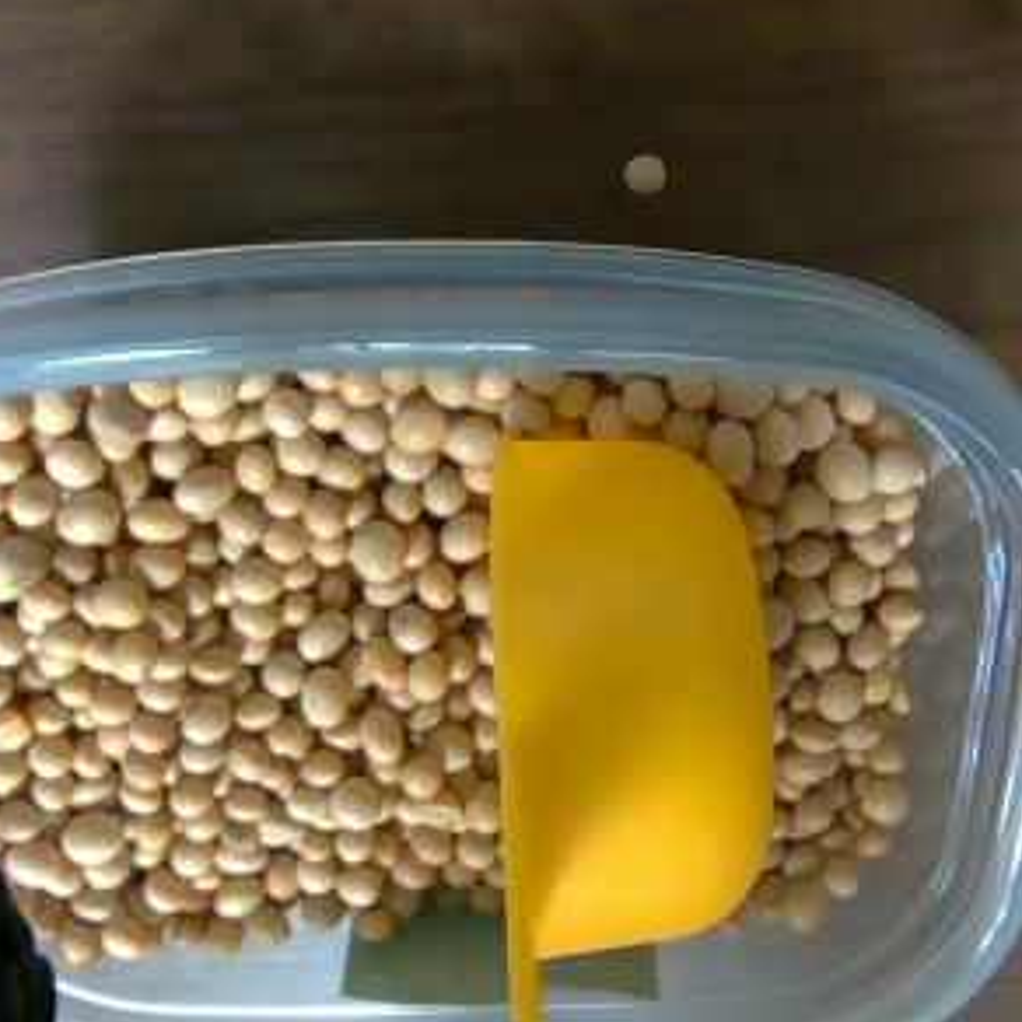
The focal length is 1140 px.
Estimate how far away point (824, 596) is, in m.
0.153
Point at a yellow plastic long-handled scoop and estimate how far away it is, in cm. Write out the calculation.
Location: (628, 614)
Edges: (504, 806), (770, 793)
Size in the image = √((770 − 504)² + (806 − 793)²) = 266 px
Real size ≈ 3.3 cm
Distance from the camera = focal length × real size / size in the image = 1140 × 3.3 / 266 = 14.1 cm
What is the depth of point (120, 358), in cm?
12.1
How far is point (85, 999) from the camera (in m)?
0.168
